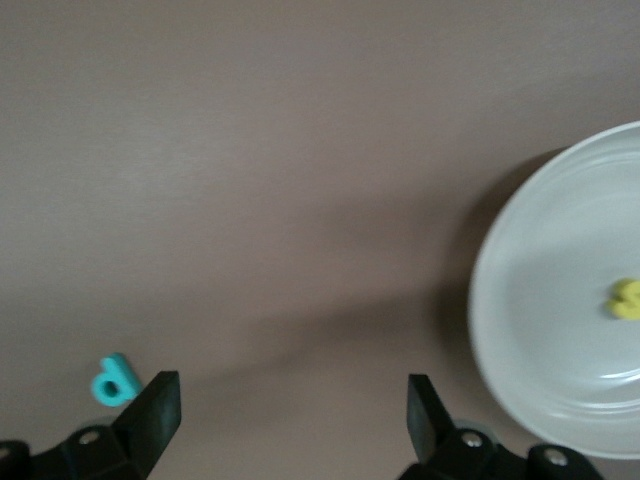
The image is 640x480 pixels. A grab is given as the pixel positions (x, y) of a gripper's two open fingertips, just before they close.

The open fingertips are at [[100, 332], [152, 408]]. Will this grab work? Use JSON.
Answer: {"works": true}

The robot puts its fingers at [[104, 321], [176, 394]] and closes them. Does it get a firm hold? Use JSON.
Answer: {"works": false, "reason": "misses"}

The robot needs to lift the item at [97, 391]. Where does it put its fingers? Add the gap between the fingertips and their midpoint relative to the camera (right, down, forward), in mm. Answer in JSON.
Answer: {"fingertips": [[86, 392], [142, 362]], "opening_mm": 45, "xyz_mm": [-137, 90, 253]}

